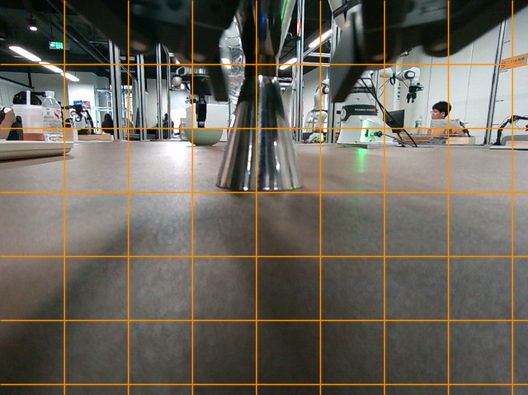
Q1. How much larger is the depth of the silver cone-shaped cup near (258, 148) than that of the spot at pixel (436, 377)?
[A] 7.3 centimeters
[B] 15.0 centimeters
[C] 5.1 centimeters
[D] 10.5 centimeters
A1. [D]

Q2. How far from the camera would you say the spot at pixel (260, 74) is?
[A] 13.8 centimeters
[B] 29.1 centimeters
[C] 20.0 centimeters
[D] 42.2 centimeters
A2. [A]

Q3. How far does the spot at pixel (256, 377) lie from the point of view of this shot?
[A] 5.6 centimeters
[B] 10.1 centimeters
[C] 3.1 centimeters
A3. [C]

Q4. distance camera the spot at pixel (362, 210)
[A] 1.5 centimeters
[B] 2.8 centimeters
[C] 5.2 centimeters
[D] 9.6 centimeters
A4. [D]

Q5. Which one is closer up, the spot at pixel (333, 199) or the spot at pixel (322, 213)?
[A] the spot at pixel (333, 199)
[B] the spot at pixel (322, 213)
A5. [B]

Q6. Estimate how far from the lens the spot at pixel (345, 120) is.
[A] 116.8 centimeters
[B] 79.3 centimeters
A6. [A]

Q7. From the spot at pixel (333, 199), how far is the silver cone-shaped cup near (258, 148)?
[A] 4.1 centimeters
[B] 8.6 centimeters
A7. [A]

